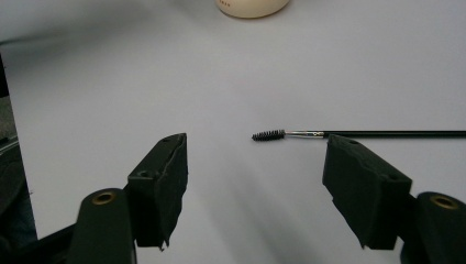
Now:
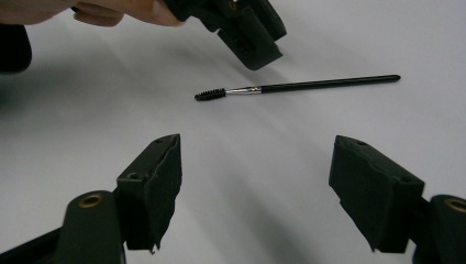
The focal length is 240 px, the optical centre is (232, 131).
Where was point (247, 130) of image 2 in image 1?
[309, 180]
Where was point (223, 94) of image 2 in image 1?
[282, 135]
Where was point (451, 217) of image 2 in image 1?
on the gripper
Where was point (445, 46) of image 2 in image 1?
out of view
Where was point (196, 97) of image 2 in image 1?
[253, 137]
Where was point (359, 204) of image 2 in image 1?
on the gripper
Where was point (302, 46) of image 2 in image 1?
[365, 89]
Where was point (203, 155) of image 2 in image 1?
[263, 204]
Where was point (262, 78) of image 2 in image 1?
[322, 121]
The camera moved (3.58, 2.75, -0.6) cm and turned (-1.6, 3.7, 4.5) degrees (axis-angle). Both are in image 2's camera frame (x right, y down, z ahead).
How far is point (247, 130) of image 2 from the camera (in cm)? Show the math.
Same point in image 1: (309, 180)
Lens distortion: small
Corrected for the turn = (309, 180) rotated by (1.6, -3.7, -4.5) degrees = (295, 167)
Disparity in x = 295 - 247 = 48 px
Pixels from centre = 295 - 232 = 63 px
Depth = (focal length × move right - pixels from centre × move ahead) / disparity = (240 × 3.58 - 63 × (-0.6)) / 48 = (859.2 - (-37.8)) / 48 = 897 / 48 = 18.7 cm
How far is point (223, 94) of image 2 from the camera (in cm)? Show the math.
Same point in image 1: (282, 135)
Lens distortion: small
Corrected for the turn = (282, 135) rotated by (1.6, -3.7, -4.5) degrees = (266, 125)
Disparity in x = 266 - 223 = 43 px
Pixels from centre = 266 - 232 = 34 px
Depth = (focal length × move right - pixels from centre × move ahead) / disparity = (240 × 3.58 - 34 × (-0.6)) / 43 = (859.2 - (-20.4)) / 43 = 879.6 / 43 = 20.5 cm
